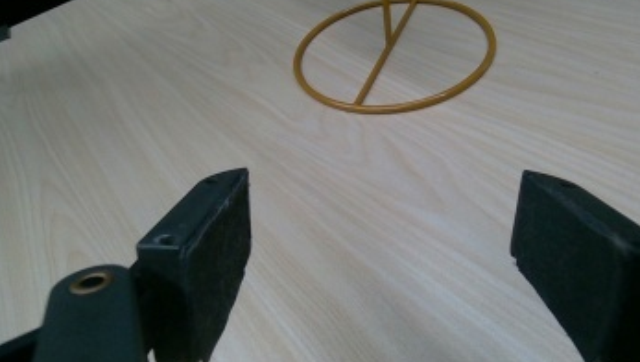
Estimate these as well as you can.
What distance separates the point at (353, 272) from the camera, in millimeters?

201 millimeters

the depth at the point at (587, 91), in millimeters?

239 millimeters

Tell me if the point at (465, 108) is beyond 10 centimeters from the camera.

yes

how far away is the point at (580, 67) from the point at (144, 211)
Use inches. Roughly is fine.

12 inches

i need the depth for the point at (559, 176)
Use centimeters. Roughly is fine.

21 centimeters

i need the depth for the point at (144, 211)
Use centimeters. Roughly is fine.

26 centimeters

